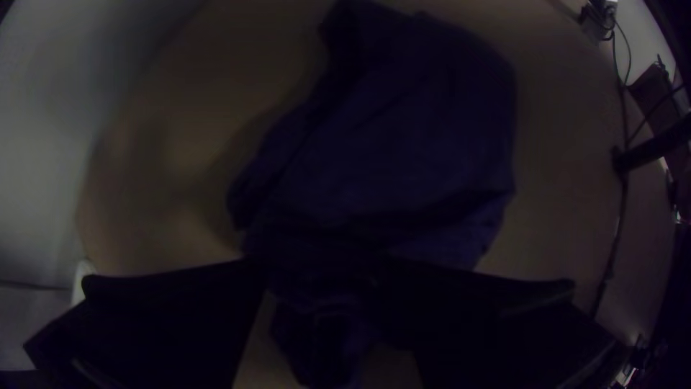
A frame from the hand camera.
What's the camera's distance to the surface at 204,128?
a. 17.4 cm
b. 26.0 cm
b. 26.0 cm
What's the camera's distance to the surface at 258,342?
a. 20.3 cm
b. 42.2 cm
a. 20.3 cm
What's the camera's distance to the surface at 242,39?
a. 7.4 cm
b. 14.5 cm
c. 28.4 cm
c. 28.4 cm
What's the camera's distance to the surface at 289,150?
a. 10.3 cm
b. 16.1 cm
b. 16.1 cm
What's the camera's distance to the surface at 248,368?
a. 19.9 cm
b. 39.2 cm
a. 19.9 cm
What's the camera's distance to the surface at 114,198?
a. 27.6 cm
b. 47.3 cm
a. 27.6 cm
